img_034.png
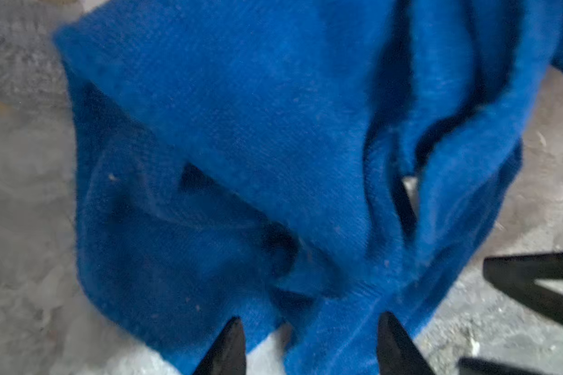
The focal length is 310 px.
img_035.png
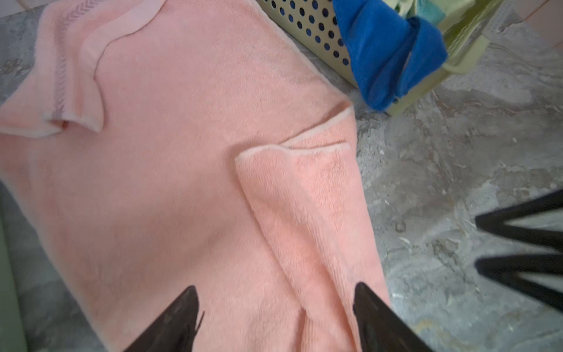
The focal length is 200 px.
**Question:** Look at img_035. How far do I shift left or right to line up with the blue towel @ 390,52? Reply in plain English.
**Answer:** Compared with the fingertips, the blue towel @ 390,52 sits off to the side by 107mm to the right.

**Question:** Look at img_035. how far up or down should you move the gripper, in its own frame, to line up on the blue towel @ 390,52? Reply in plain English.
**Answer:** The gripper-frame vertical offset from the gripper line to the blue towel @ 390,52 comes out to 105mm up.

